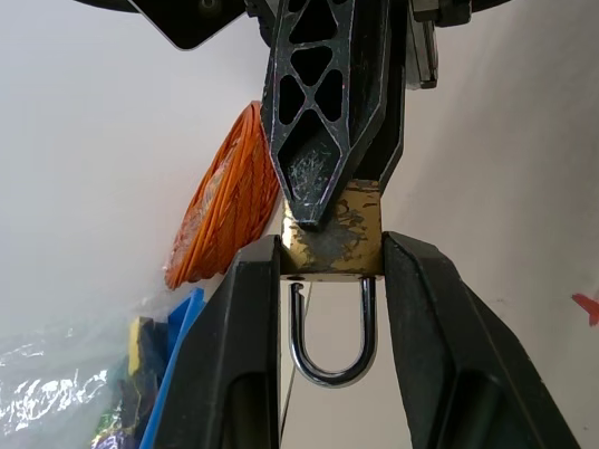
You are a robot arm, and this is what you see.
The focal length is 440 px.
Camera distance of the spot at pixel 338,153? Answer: 95 millimeters
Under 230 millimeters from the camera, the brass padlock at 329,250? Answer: yes
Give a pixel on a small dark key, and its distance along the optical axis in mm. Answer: small dark key not visible
